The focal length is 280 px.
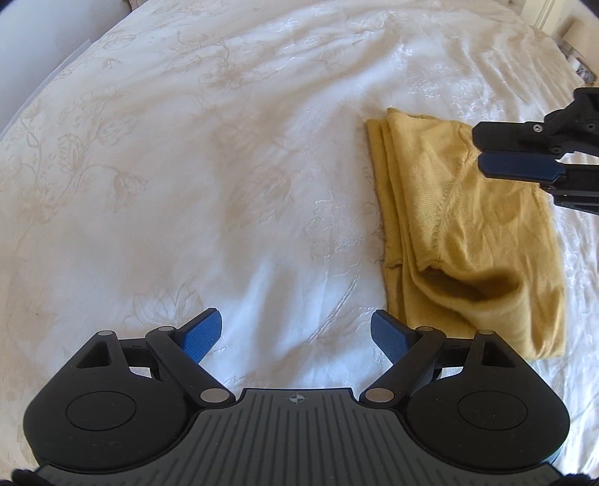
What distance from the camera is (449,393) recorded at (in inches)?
2.20

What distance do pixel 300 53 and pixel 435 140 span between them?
0.204 meters

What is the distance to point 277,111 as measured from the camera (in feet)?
0.821

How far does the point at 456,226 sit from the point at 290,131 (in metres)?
0.172

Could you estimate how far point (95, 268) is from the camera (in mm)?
175

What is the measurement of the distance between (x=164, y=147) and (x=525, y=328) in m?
0.357

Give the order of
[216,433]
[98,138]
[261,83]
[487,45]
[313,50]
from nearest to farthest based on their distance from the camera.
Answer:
[216,433], [98,138], [261,83], [313,50], [487,45]

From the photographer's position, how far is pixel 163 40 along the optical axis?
0.297m

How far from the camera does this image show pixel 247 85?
26.6 cm

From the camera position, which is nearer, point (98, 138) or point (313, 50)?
point (98, 138)

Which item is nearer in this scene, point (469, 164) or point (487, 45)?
point (469, 164)

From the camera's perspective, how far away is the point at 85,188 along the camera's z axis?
197 millimetres

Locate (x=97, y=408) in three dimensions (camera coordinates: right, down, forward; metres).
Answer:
(-0.048, 0.038, 0.046)

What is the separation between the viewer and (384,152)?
0.779 feet

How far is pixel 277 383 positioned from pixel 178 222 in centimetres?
13.6

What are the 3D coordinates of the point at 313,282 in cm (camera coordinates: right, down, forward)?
(1.1, 2.3, 19.2)

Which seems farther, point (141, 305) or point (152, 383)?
point (141, 305)

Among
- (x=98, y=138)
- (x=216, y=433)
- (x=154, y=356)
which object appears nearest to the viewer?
(x=216, y=433)

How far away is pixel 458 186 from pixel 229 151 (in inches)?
8.51

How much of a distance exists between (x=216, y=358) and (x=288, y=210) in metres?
0.118

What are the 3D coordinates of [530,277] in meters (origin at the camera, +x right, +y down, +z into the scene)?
(0.230, 0.029, 0.203)

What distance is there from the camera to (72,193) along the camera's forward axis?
19.3cm

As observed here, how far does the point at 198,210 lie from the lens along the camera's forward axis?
0.204 metres
